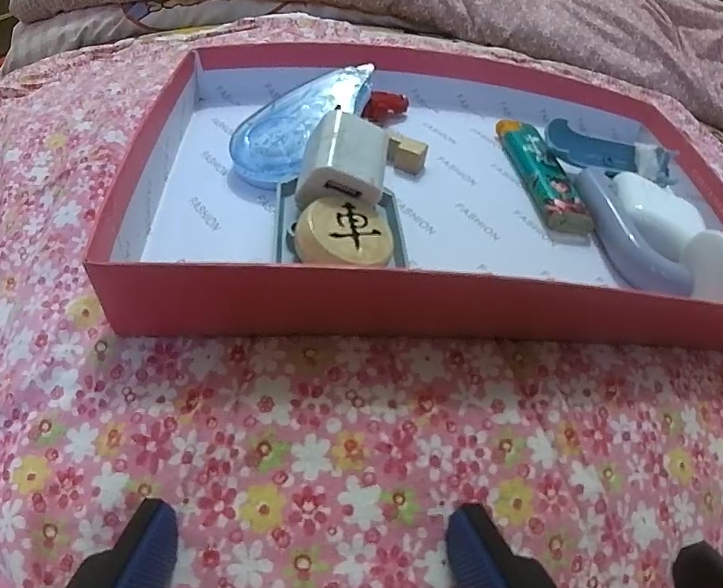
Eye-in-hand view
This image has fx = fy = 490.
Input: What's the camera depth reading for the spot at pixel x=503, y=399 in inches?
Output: About 5.5 in
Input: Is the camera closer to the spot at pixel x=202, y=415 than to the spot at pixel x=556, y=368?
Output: Yep
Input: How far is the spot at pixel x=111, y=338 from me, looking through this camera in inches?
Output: About 5.5 in
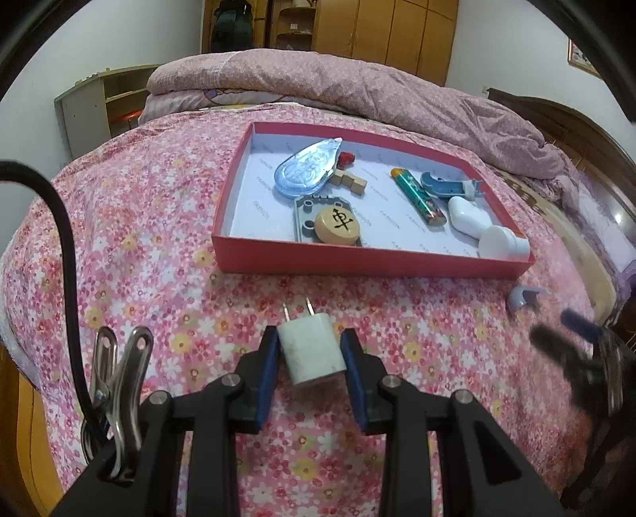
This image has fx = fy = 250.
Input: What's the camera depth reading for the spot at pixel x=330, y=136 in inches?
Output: About 9.3 in
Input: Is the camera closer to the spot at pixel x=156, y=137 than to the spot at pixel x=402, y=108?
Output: Yep
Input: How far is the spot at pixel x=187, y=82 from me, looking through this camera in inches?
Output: About 20.5 in
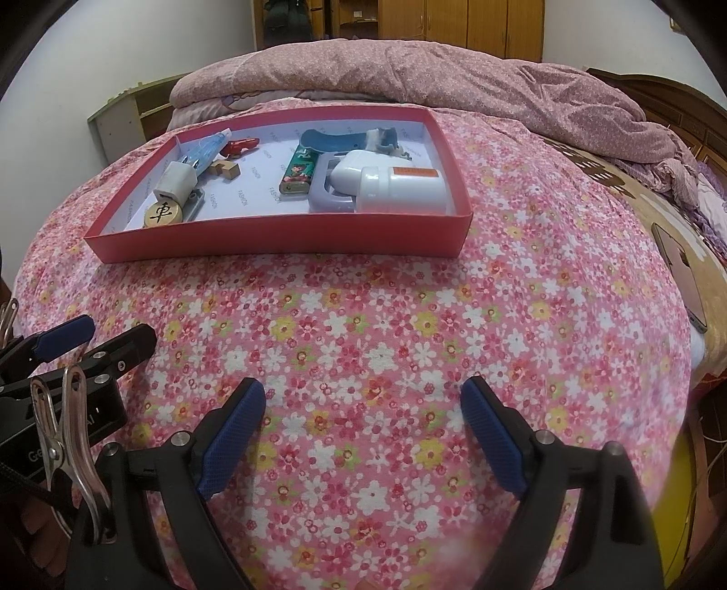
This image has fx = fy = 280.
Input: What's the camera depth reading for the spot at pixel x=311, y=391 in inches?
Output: About 4.5 in
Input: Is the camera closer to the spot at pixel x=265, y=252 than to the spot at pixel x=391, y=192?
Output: Nope
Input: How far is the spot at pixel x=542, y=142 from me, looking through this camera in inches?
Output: About 13.0 in
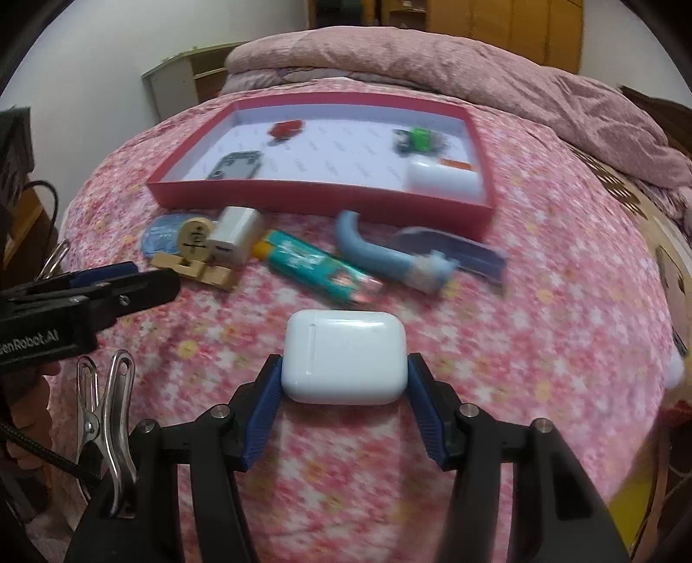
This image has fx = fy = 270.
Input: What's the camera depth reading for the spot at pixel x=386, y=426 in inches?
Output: About 4.4 in
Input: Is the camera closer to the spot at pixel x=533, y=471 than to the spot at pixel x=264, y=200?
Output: Yep
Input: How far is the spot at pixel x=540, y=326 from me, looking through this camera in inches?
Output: About 5.0 in
